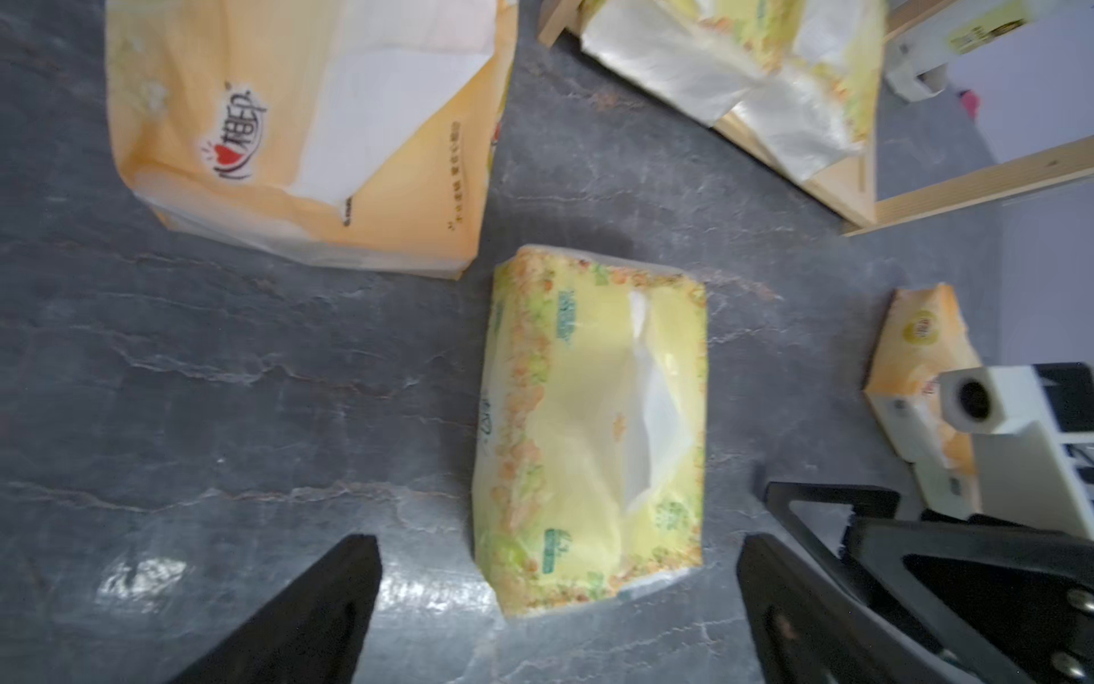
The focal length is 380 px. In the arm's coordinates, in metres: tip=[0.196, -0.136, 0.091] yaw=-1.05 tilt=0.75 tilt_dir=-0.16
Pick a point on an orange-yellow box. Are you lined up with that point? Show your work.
Orange-yellow box: pixel (307, 130)
Where the gripper would land if lowered straight down: (476, 495)
Offset right in the image ≈ -0.057 m
Offset up in the image ≈ 0.111 m
Image right, in the arm's axes = (cos(yaw), sin(yaw)) = (cos(-1.05), sin(-1.05)) = (0.498, -0.867)
Image up, in the arm's axes = (-sin(yaw), cos(yaw)) = (0.867, 0.498)
Move = offset right × image right + offset up × image up = -0.057 × (0.498, -0.867) + 0.111 × (0.867, 0.498) = (0.068, 0.105) m
Goal = tip + move = (0.196, -0.136) + (0.068, 0.105) = (0.264, -0.031) m
Distance to move = √(0.068² + 0.105²) = 0.125 m
Lined up (within 0.02 m)? 0.125 ≥ 0.02, so no
